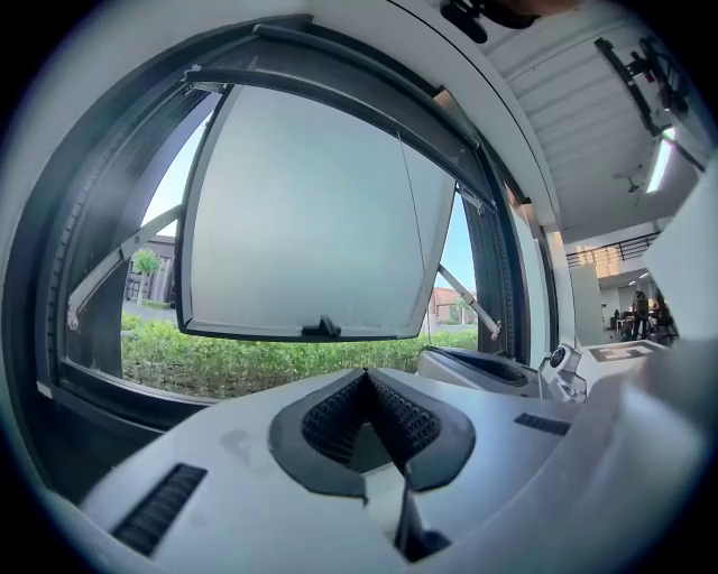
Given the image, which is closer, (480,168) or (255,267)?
(255,267)

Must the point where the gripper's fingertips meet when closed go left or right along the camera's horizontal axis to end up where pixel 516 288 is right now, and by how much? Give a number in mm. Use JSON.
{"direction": "right", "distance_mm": 426}

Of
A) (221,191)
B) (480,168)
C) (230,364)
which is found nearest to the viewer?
(221,191)

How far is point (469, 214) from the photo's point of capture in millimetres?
526

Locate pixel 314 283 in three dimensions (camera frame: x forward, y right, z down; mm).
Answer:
(475, -134, -10)

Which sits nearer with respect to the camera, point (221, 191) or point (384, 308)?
point (221, 191)

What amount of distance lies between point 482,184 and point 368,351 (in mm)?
1328

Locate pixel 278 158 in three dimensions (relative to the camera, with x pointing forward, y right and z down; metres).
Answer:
(0.351, -0.213, -0.331)

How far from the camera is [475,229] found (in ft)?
1.663

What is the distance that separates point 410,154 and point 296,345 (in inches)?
48.10

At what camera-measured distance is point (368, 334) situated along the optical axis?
1.876 ft

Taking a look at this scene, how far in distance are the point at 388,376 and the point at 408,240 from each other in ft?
1.811

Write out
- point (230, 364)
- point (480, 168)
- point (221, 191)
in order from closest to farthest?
point (221, 191) < point (480, 168) < point (230, 364)

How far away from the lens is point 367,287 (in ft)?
1.809

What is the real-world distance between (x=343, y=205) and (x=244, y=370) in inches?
46.95

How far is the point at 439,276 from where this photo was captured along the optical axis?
615 millimetres

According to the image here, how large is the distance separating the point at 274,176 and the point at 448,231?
61.2cm

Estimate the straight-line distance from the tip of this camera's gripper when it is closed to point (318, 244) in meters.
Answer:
0.406

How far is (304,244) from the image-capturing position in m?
0.440

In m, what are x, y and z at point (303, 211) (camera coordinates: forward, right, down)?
(0.416, -0.154, -0.200)

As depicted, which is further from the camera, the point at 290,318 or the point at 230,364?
the point at 230,364

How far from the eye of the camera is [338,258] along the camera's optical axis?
49.0cm

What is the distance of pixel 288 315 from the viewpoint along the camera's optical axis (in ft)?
1.506

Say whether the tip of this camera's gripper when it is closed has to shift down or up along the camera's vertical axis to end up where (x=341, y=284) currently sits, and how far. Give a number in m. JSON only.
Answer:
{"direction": "up", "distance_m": 0.060}

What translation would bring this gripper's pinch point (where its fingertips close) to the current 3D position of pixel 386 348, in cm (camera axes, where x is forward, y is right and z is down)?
(132.7, 21.2, 49.1)

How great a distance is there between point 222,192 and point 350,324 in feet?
1.724

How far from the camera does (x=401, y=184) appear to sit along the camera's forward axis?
513 millimetres
